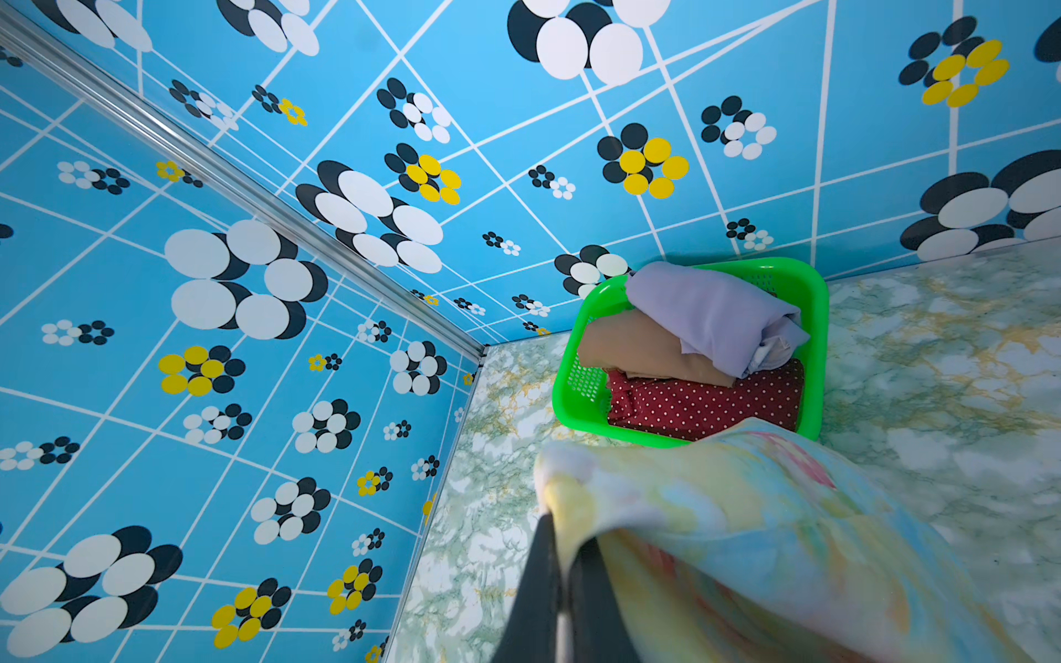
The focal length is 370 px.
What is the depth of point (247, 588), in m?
0.61
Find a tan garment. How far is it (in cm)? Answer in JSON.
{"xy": [628, 343], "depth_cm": 56.0}
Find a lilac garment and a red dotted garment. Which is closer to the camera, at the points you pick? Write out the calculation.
Lilac garment: at (731, 323), depth ≈ 43.9 cm
Red dotted garment: at (676, 408), depth ≈ 49.7 cm
Depths: 43.9 < 49.7
Closer to the camera: lilac garment
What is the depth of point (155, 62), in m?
0.51
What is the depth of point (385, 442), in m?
0.83
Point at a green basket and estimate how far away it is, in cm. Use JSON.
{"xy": [786, 277], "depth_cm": 49.1}
